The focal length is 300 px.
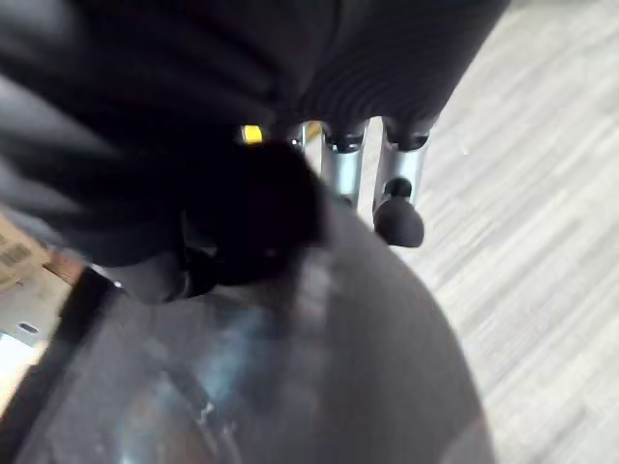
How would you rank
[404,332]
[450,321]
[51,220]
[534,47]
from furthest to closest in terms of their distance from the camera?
[534,47]
[450,321]
[404,332]
[51,220]

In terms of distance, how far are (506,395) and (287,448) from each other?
1.602 feet

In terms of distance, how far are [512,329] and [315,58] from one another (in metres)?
0.560

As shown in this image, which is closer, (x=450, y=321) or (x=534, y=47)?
(x=450, y=321)

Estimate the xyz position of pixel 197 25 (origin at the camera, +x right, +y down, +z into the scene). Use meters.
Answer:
(-0.020, -0.045, 0.062)

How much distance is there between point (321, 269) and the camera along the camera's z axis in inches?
4.40

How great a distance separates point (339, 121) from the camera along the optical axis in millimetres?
107

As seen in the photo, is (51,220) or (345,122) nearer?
(51,220)

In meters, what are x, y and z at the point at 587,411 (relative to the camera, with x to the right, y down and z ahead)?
(0.375, 0.214, 0.379)

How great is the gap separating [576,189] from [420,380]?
686 mm

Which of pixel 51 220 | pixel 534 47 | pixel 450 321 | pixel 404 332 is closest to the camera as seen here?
pixel 51 220

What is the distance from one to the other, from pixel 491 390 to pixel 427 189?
0.464 meters

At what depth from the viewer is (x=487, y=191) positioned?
0.660m

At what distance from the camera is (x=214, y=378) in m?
0.103

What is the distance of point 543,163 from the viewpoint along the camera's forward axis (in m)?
0.631

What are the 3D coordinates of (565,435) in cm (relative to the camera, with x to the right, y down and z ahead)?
(34.3, 24.3, 37.6)

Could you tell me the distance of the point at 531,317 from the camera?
1.566 feet

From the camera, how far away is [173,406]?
0.341ft

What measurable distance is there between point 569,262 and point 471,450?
1.821ft

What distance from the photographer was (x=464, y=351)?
0.497 meters

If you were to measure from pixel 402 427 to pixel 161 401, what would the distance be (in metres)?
0.082

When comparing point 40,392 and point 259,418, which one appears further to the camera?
point 40,392

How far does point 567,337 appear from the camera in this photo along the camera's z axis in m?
0.438
